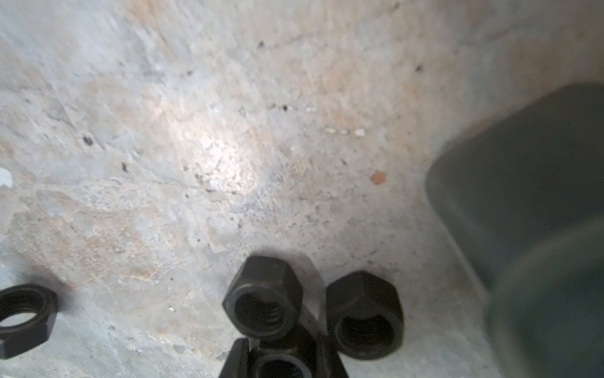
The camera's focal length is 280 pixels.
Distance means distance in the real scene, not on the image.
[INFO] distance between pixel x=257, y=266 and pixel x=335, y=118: 4cm.
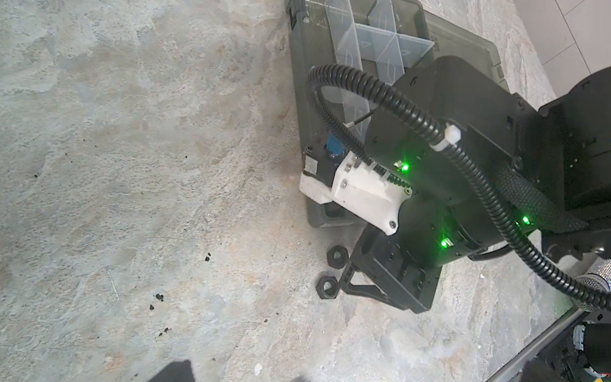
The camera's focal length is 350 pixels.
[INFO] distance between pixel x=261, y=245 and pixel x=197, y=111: 14cm.
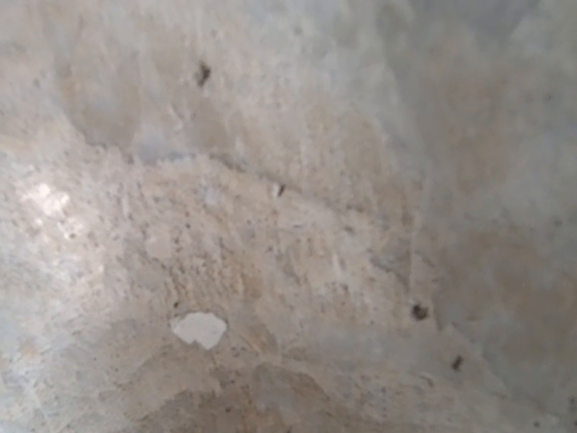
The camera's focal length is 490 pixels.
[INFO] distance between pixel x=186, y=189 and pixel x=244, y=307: 2cm.
